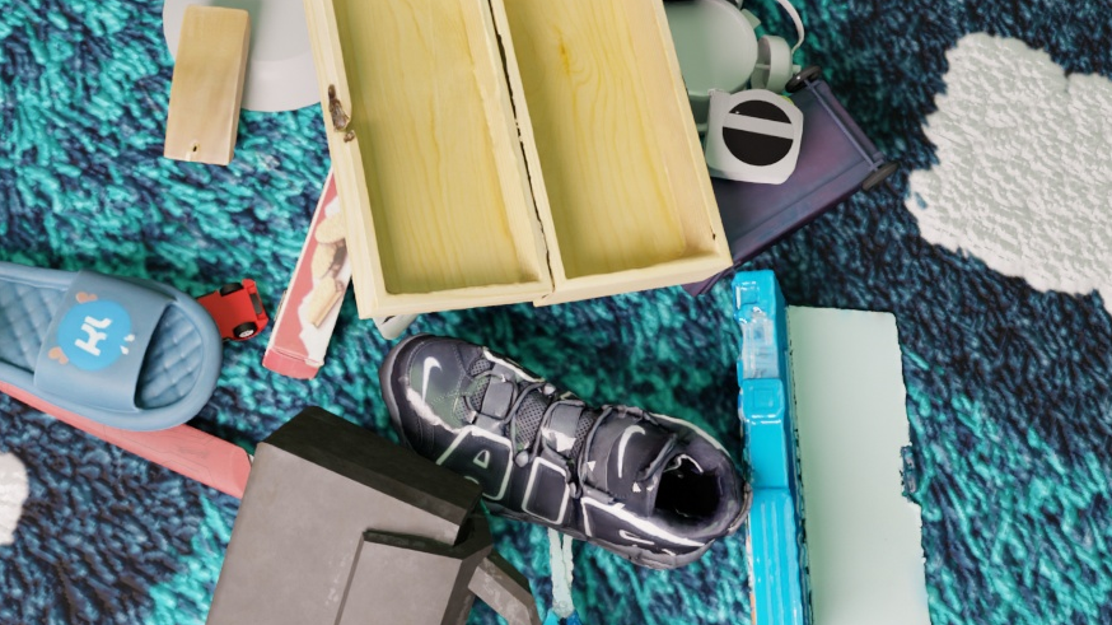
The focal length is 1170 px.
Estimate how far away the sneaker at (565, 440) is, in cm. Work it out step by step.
Edge pixels: (380, 386), (744, 521)
Physical size parallel to the image plane ≈ 24.0 cm
Apparent size = √((744 - 380)² + (521 - 386)²) = 388 px
Depth = focal length · physical size / apparent size = 1170 · 24.0 / 388 = 72.4 cm
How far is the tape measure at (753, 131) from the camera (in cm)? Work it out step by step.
Edge pixels: (705, 136), (802, 136)
Physical size parallel to the image plane ≈ 6.6 cm
Apparent size = 802 - 705 = 97 px
Depth = focal length · physical size / apparent size = 1170 · 6.6 / 97 = 79.6 cm
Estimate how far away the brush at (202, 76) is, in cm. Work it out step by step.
Edge pixels: (219, 6), (197, 162)
Physical size parallel to the image plane ≈ 11.7 cm
Apparent size = √((219 - 197)² + (162 - 6)²) = 158 px
Depth = focal length · physical size / apparent size = 1170 · 11.7 / 158 = 86.6 cm
